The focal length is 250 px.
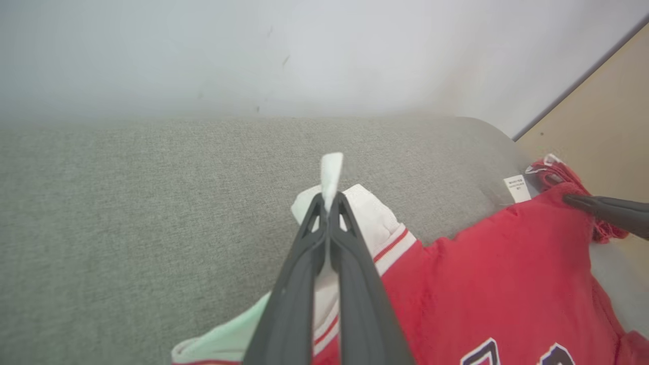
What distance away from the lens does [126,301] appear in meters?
0.124

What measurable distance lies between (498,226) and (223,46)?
0.397 meters

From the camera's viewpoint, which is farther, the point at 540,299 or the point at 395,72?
the point at 395,72

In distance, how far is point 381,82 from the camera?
50.0 cm

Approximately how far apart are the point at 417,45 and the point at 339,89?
175mm

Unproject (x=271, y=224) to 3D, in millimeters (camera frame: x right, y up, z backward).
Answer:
(-40, -24, -186)

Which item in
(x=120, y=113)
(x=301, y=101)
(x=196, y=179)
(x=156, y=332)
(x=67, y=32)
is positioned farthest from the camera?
(x=301, y=101)

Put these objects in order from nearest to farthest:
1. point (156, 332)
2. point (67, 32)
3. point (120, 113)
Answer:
point (156, 332) < point (67, 32) < point (120, 113)

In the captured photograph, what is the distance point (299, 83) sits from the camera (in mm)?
417

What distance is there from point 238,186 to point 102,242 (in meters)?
0.093

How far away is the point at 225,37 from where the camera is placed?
311 millimetres

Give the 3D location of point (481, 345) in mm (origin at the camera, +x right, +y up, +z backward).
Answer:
(113, -110, -170)

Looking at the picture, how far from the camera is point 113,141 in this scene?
19.5 centimetres

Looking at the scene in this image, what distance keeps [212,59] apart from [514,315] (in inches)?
17.25

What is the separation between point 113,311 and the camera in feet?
0.392

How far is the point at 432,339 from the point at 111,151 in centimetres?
27.6

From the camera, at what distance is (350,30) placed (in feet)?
1.268

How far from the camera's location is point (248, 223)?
0.590 ft

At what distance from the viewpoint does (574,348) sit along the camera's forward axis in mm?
195

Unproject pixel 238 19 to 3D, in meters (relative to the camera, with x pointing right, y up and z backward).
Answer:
(-0.109, 0.220, -0.302)

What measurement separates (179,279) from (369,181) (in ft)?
0.626

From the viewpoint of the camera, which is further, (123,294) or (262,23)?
(262,23)

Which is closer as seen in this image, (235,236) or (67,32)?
(235,236)
